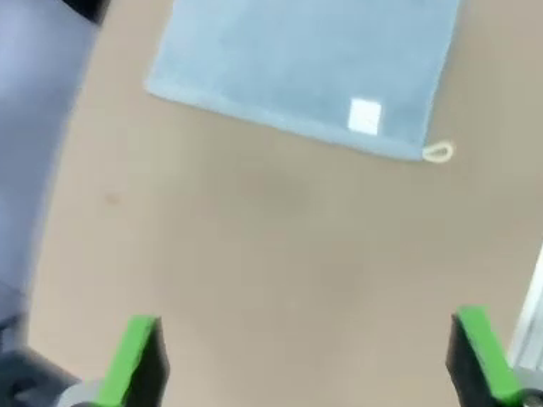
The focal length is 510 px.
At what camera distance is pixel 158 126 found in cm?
61.4

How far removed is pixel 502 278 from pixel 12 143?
185.5 centimetres

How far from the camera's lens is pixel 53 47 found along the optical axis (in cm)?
176.9

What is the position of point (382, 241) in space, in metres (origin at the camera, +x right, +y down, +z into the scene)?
(0.116, 0.041, 0.531)

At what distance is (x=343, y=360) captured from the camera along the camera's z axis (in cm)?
54.2

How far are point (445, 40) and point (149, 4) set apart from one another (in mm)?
375

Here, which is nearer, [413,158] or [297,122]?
[413,158]

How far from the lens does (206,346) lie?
59.2 cm

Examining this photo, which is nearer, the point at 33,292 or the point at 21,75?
the point at 33,292

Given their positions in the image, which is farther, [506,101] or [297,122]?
[297,122]

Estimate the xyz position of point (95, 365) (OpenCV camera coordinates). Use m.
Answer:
(-0.238, 0.217, 0.644)

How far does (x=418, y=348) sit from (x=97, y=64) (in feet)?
1.747

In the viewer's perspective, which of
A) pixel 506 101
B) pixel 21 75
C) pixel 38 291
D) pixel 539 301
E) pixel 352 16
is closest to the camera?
pixel 506 101

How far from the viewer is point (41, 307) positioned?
67.3 cm

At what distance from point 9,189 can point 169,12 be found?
1.518 metres

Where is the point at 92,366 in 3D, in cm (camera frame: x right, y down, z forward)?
(-24.3, 22.0, 64.5)

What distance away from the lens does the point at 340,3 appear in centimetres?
54.7

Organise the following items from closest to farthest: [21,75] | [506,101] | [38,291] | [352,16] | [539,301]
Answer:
[506,101] < [352,16] < [539,301] < [38,291] < [21,75]

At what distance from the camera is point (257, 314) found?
572mm

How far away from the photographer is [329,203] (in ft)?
1.798

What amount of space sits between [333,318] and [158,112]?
0.320 m

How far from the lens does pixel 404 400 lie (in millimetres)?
521

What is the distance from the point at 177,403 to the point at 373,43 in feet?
1.598
